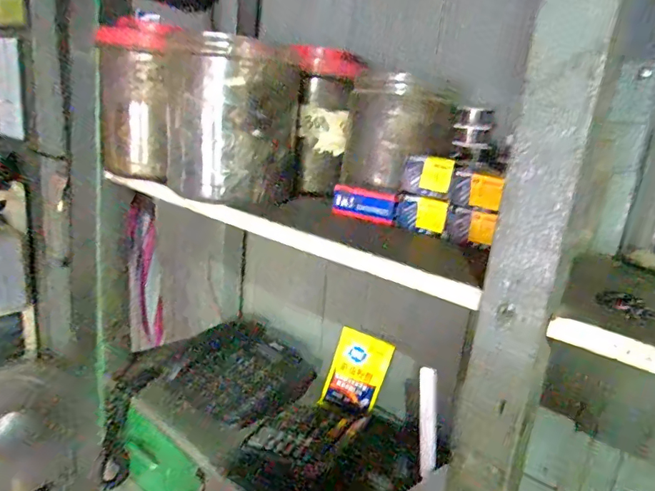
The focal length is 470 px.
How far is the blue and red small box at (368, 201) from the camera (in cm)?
50.3
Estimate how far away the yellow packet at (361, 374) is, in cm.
71.9
